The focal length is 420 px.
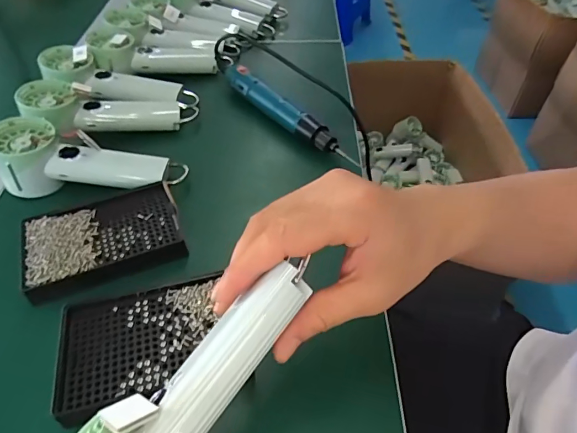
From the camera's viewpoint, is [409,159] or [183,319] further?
[409,159]

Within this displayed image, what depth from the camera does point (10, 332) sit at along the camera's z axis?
52.4 centimetres

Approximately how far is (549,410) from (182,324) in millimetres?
298

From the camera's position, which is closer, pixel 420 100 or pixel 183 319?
pixel 183 319

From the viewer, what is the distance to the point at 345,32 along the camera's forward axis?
2497mm

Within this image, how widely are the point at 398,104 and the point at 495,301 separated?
3.621 feet

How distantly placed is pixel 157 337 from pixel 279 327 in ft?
0.496

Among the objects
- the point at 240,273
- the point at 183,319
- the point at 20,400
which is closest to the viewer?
the point at 240,273

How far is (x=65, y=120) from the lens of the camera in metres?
0.485

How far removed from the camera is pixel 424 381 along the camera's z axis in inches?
16.60

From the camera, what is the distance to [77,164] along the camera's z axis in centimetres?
43.9

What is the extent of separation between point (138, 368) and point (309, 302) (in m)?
0.159

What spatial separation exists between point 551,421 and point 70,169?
491 millimetres

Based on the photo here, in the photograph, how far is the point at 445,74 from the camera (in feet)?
4.332

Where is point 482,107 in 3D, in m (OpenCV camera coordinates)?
(0.638, -0.356, 1.377)

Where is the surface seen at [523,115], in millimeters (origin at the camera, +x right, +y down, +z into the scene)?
(1025, -442, 1831)

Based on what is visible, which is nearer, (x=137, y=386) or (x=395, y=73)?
(x=137, y=386)

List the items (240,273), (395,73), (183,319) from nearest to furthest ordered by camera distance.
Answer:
(240,273), (183,319), (395,73)

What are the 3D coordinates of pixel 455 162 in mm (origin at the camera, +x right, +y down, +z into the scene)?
(601, -194, 1514)

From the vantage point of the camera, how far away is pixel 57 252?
379 millimetres

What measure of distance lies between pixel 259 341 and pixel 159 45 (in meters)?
0.567

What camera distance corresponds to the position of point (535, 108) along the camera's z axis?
1.795 meters

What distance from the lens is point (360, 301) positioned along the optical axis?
238 mm
